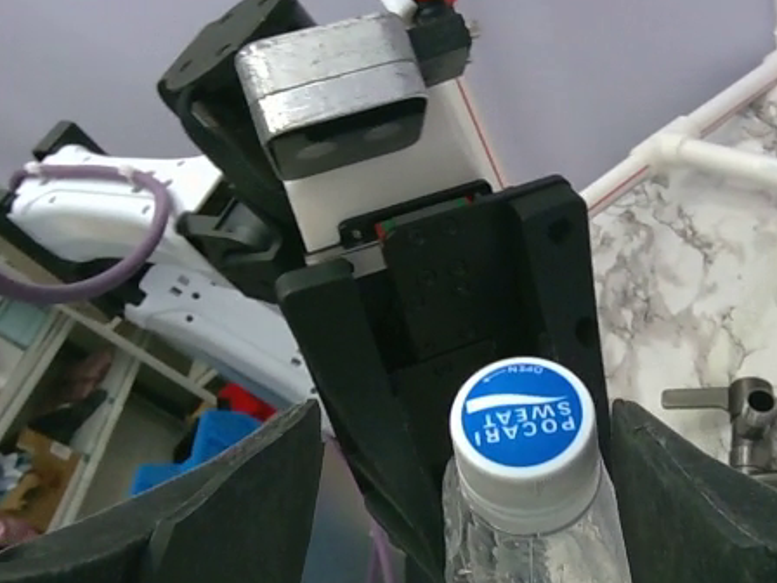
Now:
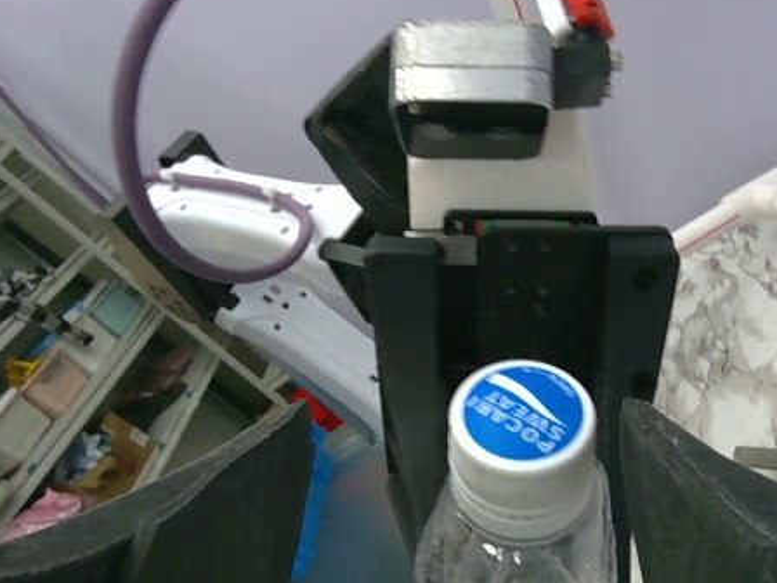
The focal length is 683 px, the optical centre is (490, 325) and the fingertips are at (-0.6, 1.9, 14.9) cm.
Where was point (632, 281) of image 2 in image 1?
[547, 236]
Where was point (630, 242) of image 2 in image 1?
[533, 199]
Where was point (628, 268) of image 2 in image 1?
[540, 225]
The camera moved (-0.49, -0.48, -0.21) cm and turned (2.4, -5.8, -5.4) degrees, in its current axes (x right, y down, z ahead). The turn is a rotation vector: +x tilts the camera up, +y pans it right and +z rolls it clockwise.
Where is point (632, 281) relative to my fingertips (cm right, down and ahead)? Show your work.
Match in image 1: (547, 236)
Lens distortion: small
Corrected for the turn = (547, 236) rotated by (-2.4, 5.8, 5.4) degrees = (624, 273)
Shift in x = 624 − 632 = -8 px, too small to triangulate
Depth ≈ 20.0 cm
Right of the camera = (x − centre x) × depth ÷ focal length = (632 − 490) × 20.0 ÷ 683 = 4.2 cm
Down from the camera = (y − centre y) × depth ÷ focal length = (281 − 325) × 20.0 ÷ 683 = -1.3 cm
From the fingertips = (right, down, depth) − fingertips = (4.2, -1.3, 20.0) − (-0.6, 1.9, 14.9) = (4.8, -3.2, 5.1) cm
Between the fingers? no
